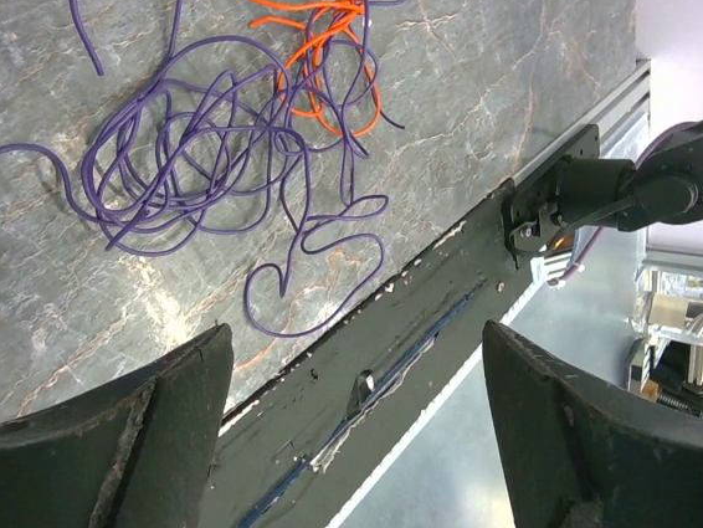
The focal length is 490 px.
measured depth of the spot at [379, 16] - 27.9 cm
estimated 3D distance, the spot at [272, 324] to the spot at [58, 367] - 10.1 cm
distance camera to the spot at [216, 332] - 13.5 cm
